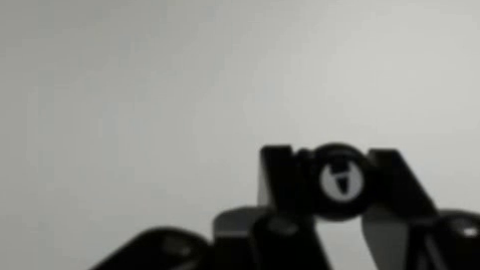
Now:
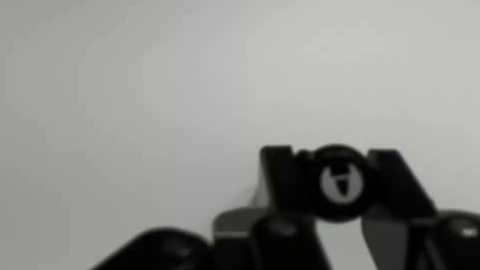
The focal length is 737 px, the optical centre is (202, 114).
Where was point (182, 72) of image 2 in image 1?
[141, 183]
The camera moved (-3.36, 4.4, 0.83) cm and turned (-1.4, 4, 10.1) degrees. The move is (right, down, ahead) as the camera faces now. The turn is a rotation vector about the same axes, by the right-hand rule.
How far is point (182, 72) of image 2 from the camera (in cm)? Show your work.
Same point in image 1: (141, 183)
Lens distortion: small
With the camera's turn undone = (141, 183) rotated by (1.4, -4, -10.1) degrees = (101, 180)
Shift in y = 180 − 72 = 108 px
Pixels from centre = 180 − 114 = 66 px
Depth = (focal length × move down − pixels from centre × move ahead) / shift = (737 × 4.4 − 66 × 0.83) / 108 = (3242.8 − 54.78) / 108 = 3188.02 / 108 = 29.5 cm
